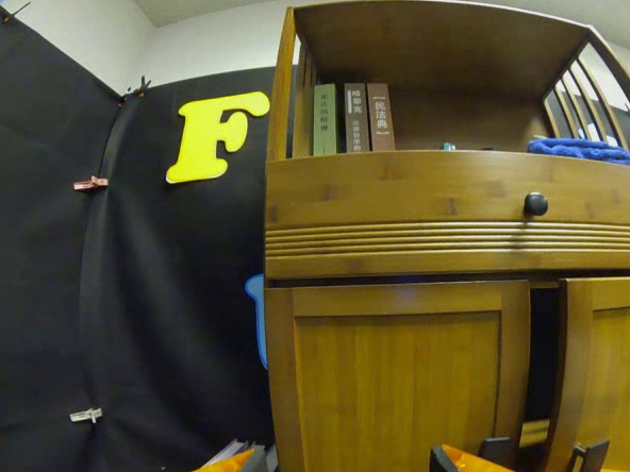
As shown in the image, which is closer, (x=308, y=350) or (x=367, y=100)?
(x=308, y=350)

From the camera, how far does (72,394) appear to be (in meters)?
0.639

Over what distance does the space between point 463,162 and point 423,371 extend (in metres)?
0.252

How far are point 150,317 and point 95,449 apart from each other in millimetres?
487

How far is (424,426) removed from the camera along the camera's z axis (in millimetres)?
287

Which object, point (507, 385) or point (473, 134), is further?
point (473, 134)

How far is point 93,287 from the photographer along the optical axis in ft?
2.555

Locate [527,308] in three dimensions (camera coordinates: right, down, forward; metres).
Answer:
(0.213, 0.076, 0.287)

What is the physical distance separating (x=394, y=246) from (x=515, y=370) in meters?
0.194

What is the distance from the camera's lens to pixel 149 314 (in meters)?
0.800

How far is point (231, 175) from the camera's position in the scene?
2.816 feet

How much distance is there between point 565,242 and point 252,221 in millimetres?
677

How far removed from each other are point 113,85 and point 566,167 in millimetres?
1341

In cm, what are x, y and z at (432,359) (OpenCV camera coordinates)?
(11.6, 13.7, 30.0)

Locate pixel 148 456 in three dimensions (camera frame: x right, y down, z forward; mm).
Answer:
(-519, 694, 710)

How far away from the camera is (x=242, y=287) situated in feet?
2.604

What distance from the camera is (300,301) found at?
33.4 cm

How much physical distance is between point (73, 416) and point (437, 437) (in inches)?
34.88

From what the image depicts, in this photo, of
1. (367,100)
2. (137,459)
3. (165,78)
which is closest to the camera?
(367,100)

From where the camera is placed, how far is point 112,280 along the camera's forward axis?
813 millimetres

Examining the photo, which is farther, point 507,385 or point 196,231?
point 196,231

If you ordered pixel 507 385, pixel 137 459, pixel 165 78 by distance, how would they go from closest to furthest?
pixel 507 385, pixel 137 459, pixel 165 78

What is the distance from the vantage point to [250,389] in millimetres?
748
